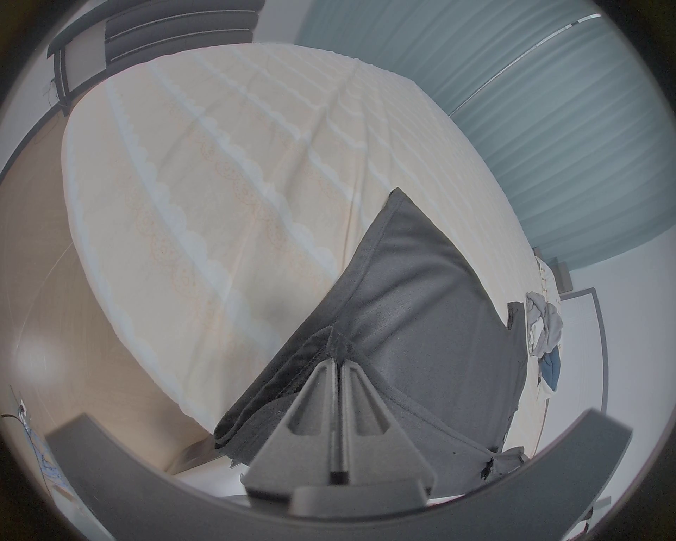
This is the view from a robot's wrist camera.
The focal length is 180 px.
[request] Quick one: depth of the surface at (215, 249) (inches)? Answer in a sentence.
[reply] In camera coordinates, the surface at (215, 249) has a depth of 4.6 in.
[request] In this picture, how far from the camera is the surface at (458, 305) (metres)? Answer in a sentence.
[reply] The depth of the surface at (458, 305) is 0.220 m.
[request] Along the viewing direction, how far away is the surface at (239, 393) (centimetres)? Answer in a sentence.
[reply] From where the picture was taken, the surface at (239, 393) is about 10.0 cm away.
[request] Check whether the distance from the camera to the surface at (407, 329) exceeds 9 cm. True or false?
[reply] true
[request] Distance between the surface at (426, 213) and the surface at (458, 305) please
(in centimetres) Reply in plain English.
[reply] Straight-line distance, the surface at (426, 213) to the surface at (458, 305): 14.0 cm.
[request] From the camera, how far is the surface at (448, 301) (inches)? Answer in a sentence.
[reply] The surface at (448, 301) lies at roughly 8.3 in from the camera.
